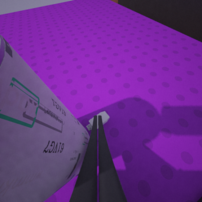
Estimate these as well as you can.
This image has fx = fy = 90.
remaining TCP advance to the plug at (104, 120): 0.6 cm
